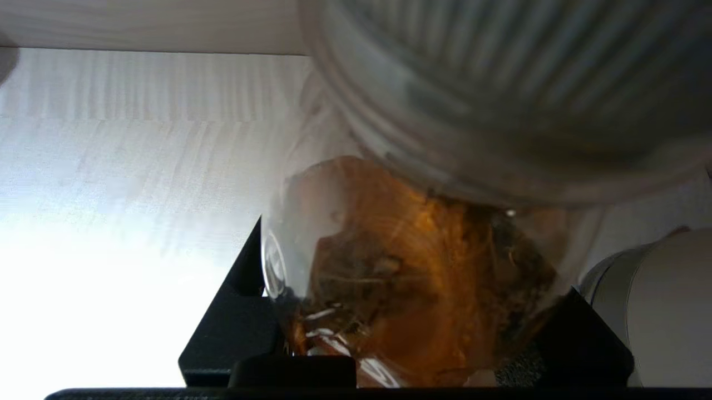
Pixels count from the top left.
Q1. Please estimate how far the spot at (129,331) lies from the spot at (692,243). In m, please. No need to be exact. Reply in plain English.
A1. They're about 0.33 m apart.

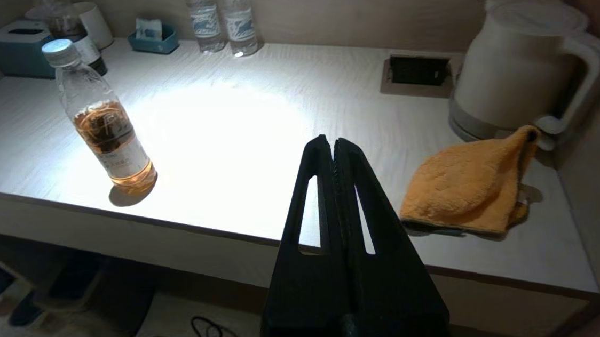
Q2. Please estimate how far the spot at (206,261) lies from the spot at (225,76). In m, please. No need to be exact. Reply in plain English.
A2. They're about 0.40 m apart.

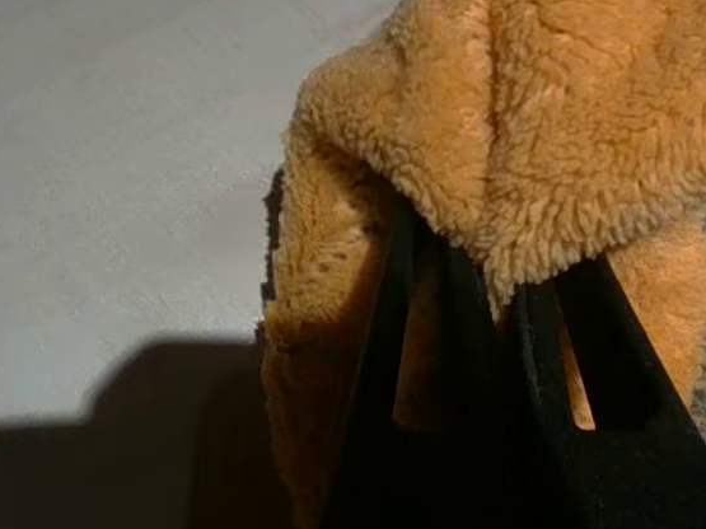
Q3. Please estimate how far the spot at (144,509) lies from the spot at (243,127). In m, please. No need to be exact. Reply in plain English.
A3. They're about 0.07 m apart.

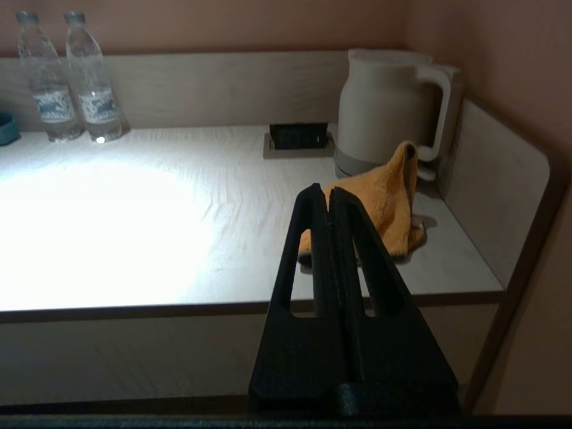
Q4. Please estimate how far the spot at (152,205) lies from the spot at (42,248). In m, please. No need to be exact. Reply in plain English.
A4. They're about 0.15 m apart.

